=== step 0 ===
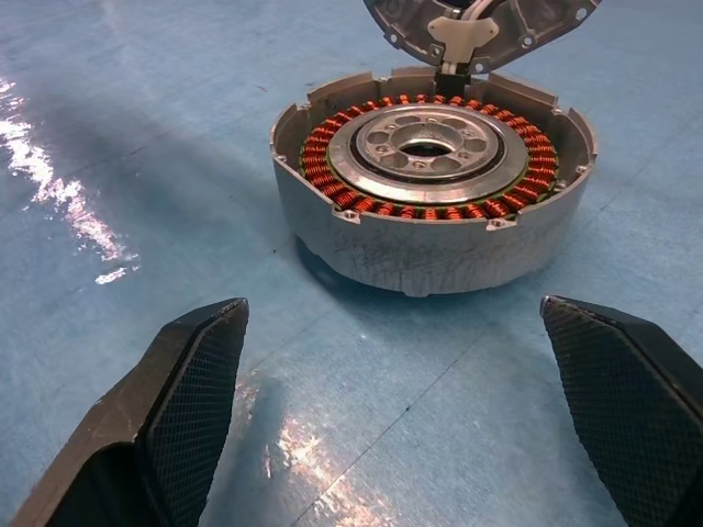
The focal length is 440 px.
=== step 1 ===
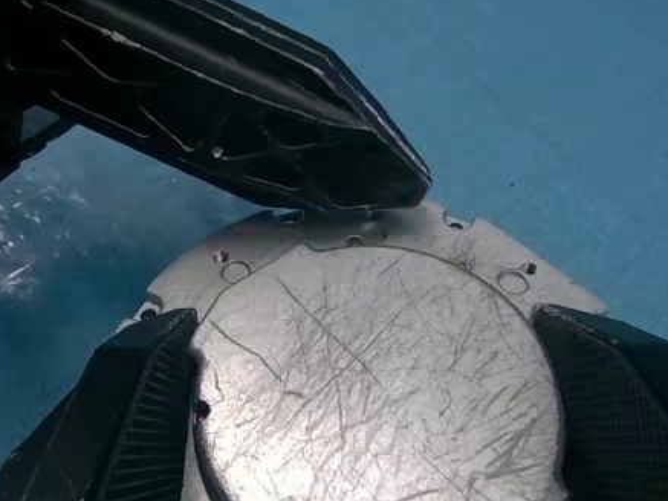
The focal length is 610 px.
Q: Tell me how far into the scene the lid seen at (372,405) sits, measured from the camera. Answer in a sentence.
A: The camera is 0.090 meters from the lid seen at (372,405).
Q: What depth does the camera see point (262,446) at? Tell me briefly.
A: 0.086 meters from the camera.
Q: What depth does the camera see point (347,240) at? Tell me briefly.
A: 0.114 meters, roughly.
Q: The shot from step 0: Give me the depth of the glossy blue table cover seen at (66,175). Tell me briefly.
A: Approximately 0.193 meters.
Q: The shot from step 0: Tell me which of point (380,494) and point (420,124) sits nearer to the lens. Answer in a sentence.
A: I'd say point (380,494).
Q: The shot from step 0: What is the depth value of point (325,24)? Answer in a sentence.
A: That's 0.303 meters.
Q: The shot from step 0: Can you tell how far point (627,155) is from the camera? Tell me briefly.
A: Depth: 0.178 meters.
